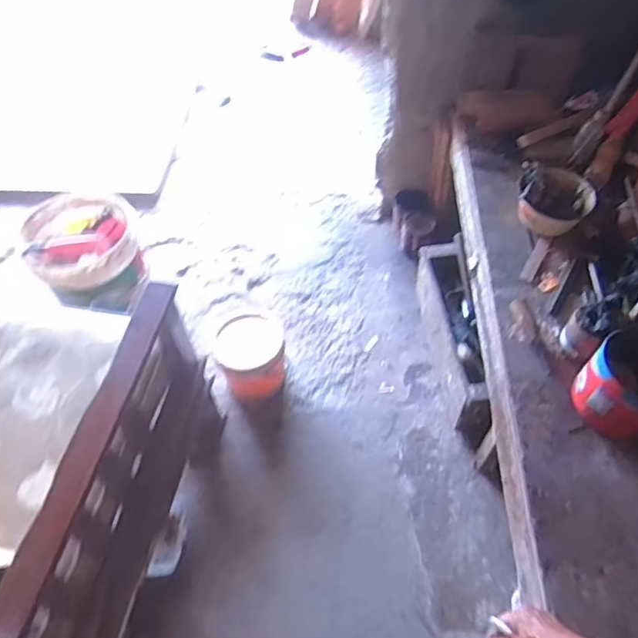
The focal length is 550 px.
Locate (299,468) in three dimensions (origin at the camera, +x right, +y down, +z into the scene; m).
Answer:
(-0.052, 0.402, 1.501)

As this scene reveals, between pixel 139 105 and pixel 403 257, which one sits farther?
pixel 139 105

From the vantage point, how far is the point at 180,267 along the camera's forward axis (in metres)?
1.889

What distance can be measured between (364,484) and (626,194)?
3.207 ft

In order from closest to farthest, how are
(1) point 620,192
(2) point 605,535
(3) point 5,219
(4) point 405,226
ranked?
(2) point 605,535 < (1) point 620,192 < (4) point 405,226 < (3) point 5,219

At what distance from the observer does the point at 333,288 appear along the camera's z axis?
1.819 m

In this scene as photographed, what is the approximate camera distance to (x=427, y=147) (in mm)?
1693

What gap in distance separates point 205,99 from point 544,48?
5.106ft

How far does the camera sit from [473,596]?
4.223 ft

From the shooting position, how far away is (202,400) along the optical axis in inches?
54.68

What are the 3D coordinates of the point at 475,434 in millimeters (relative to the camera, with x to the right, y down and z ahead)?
(417, 305, 1445)

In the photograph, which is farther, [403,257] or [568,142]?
[403,257]

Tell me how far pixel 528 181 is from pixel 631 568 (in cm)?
82.6

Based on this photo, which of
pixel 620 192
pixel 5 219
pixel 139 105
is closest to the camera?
pixel 620 192

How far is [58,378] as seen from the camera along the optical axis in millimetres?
1172

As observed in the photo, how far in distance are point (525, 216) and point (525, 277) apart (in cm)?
16.7

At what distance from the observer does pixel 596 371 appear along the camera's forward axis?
976 mm

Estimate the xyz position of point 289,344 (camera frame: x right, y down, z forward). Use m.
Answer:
(-0.091, 0.077, 1.715)

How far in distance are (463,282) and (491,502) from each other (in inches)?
23.42

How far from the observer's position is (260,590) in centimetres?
134.8

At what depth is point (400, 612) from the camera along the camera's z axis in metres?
1.278

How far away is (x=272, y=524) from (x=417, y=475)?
39.5 cm

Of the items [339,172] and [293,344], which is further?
[339,172]
